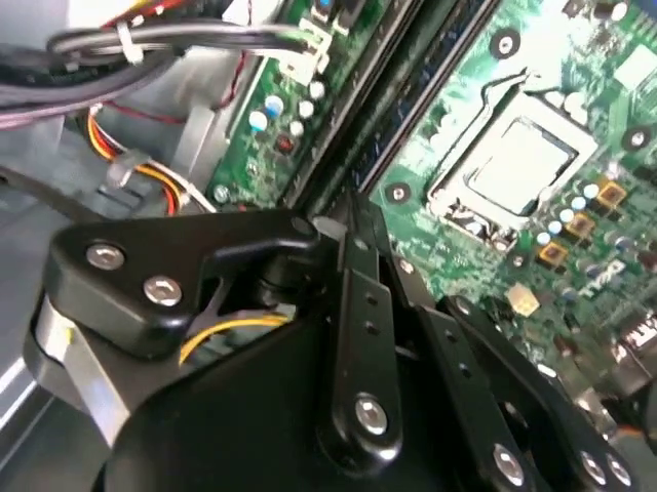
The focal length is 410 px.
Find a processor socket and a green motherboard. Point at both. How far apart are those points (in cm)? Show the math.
Processor socket: at (528, 151), depth ≈ 17.7 cm
Green motherboard: at (516, 195), depth ≈ 18.7 cm
Gap across the image ≈ 1.8 cm
Depth gap = 18.7 - 17.7 = 1.0 cm
Distance = √(gap across the image² + depth gap²) = √(1.8² + 1.0²) = 2.1 cm
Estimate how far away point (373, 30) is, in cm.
15.8
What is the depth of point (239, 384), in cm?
6.7
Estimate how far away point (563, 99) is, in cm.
16.8
